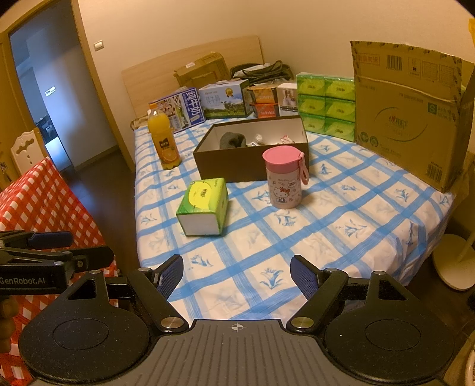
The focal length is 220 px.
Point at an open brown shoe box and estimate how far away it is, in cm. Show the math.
Location: (252, 154)
Endpoints: (193, 157), (308, 144)
Size in pixels = √((308 - 193)² + (157 - 144)²) = 116 px
True size ≈ 33.8 cm
Distance = focal length × true size / size in pixels = 220 × 33.8 / 116 = 64.1 cm
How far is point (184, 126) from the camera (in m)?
1.218
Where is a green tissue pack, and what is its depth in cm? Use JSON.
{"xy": [204, 205], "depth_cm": 50.2}
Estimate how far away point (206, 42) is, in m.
1.623
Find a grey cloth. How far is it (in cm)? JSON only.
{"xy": [233, 140], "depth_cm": 71.2}
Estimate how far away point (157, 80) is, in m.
1.637
